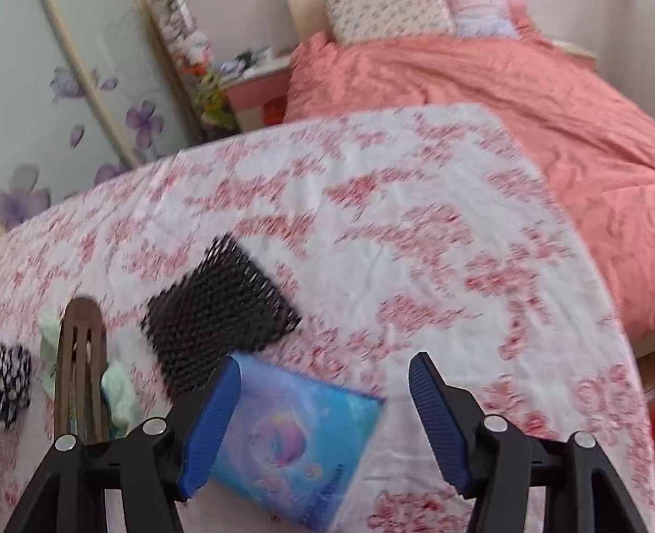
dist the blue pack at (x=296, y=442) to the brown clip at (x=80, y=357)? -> 129 mm
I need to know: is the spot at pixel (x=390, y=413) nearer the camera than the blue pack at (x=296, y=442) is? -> no
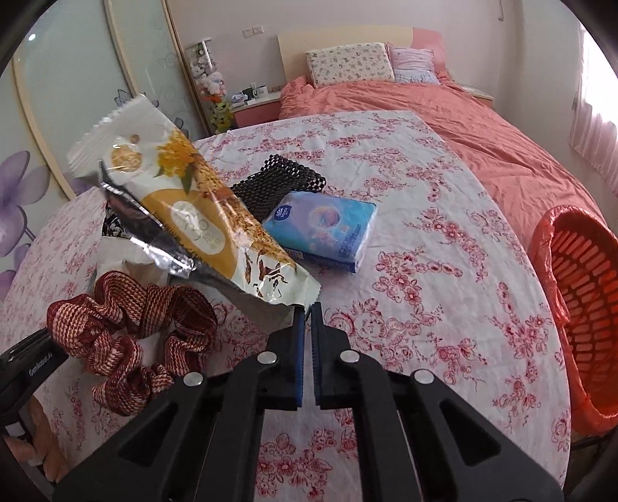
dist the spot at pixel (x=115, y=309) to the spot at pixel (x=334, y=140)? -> 287 mm
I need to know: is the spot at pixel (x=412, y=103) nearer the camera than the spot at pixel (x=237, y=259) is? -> no
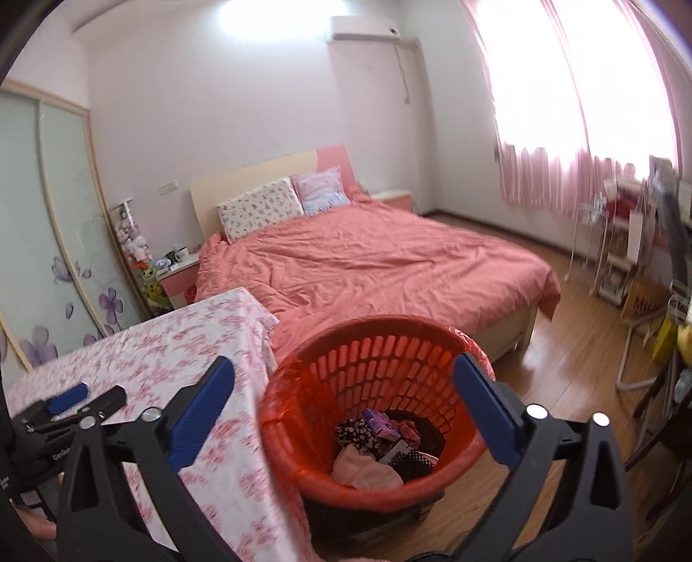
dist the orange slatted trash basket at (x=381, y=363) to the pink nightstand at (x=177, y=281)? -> 2012 mm
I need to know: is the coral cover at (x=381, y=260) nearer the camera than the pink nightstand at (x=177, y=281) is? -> yes
